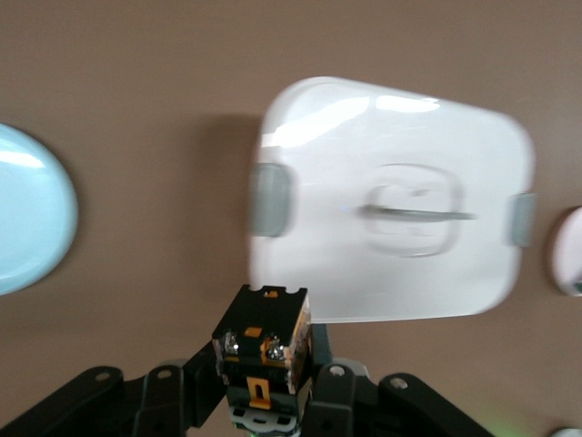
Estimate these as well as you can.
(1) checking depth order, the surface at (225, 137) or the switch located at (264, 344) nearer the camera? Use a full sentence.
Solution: Comparing the surface at (225, 137) with the switch located at (264, 344), the nearer to the camera is the switch located at (264, 344).
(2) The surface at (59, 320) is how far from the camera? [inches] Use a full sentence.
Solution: The range from the camera to the surface at (59, 320) is 16.0 in.
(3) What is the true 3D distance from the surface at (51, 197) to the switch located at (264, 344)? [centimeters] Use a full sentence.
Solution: The surface at (51, 197) and the switch located at (264, 344) sit about 37.5 cm from each other.
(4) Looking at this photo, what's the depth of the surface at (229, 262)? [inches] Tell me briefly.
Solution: The surface at (229, 262) is at a depth of 18.3 in.
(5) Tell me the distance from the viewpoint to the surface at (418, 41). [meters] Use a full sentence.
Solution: Relative to the camera, the surface at (418, 41) sits at a depth of 0.516 m.
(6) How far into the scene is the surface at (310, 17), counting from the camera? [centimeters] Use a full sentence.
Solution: Relative to the camera, the surface at (310, 17) sits at a depth of 45.8 cm.
